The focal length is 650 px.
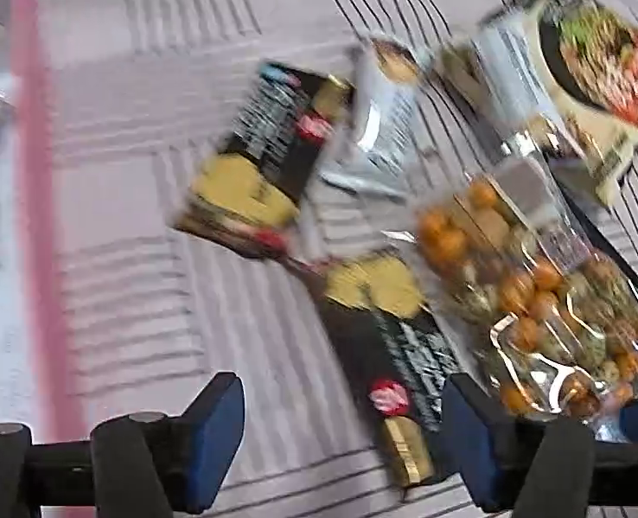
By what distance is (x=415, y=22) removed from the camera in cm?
41.9

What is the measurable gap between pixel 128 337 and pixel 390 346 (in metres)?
0.121

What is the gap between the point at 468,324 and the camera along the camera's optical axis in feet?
1.023

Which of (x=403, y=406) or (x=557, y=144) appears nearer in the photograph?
(x=403, y=406)

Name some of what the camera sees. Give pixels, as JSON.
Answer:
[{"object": "pink box", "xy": [31, 136]}]

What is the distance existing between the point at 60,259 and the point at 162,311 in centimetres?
5.8

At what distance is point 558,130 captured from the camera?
331mm

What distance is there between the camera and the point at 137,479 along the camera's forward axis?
0.081m

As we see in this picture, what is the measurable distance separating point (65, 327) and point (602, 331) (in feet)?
0.834

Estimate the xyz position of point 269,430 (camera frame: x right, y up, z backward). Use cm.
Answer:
(-2.2, -7.6, -28.3)

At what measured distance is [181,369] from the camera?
28.8 centimetres

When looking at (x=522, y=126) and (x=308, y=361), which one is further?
(x=522, y=126)

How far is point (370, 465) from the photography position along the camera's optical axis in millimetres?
280

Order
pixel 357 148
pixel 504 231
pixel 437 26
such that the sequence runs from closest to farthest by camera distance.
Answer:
pixel 504 231
pixel 357 148
pixel 437 26

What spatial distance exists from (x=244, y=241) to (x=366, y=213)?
70 mm

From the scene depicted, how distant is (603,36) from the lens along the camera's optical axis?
389 millimetres

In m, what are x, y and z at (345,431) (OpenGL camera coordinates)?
(0.012, -0.078, -0.287)

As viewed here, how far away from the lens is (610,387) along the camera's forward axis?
0.948 feet
